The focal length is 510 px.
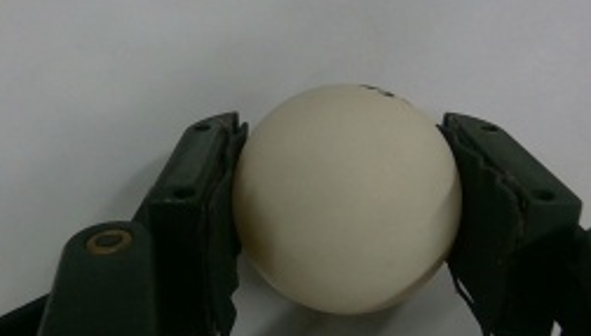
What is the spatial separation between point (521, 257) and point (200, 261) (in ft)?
0.14

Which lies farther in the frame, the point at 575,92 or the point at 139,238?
the point at 575,92

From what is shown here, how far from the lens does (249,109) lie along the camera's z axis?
0.391 ft

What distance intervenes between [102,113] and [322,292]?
0.07m

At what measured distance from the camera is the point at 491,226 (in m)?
0.07

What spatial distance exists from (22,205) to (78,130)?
20 mm

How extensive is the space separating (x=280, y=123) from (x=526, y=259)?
0.04 meters

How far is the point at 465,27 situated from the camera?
0.410 ft

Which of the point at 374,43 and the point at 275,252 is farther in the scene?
the point at 374,43

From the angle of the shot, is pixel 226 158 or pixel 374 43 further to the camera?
pixel 374 43

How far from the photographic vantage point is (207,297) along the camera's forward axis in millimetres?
70

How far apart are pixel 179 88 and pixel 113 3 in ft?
0.10

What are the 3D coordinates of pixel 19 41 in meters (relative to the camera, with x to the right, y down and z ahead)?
(-0.069, -0.032, 0.124)

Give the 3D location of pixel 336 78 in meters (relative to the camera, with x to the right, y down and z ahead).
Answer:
(0.010, -0.021, 0.121)

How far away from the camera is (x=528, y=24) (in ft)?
0.41

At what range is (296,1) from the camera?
127 millimetres

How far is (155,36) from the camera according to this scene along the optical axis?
125 millimetres

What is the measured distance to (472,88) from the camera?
0.12 meters

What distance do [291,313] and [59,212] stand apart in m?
0.06

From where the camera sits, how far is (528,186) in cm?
6.7

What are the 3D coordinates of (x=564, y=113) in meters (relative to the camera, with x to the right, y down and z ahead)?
(0.063, -0.013, 0.118)
